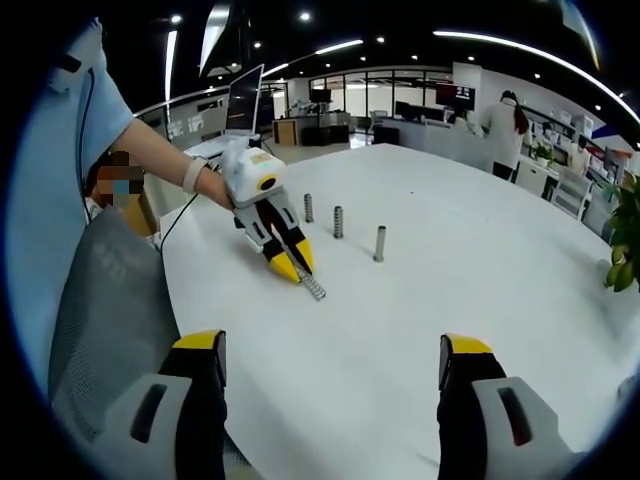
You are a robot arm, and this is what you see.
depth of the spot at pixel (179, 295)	27cm
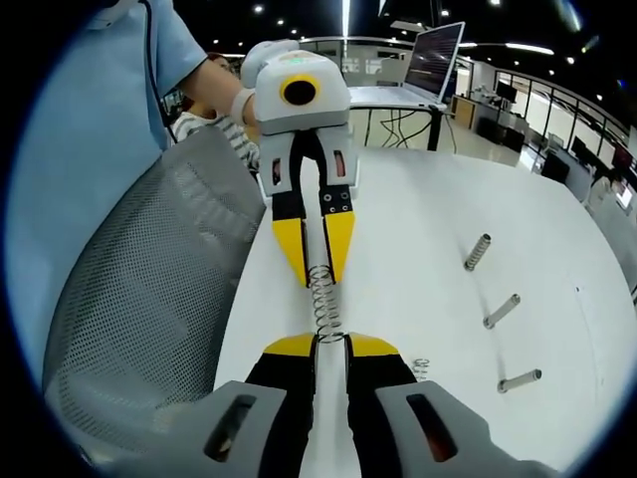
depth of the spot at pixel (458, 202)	34cm
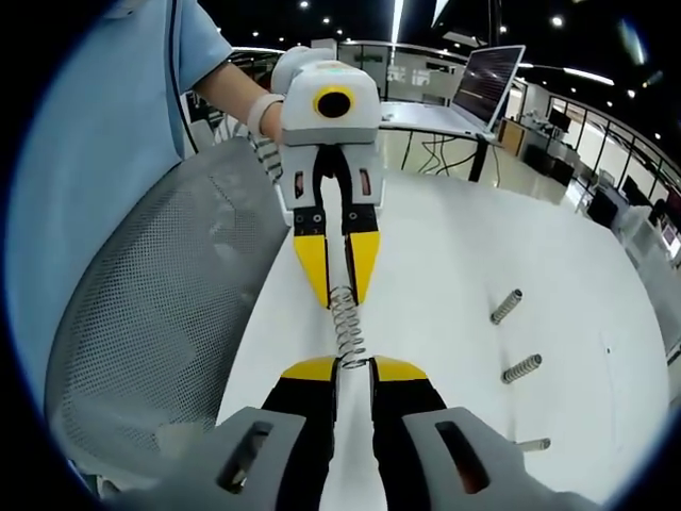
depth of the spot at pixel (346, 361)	12cm
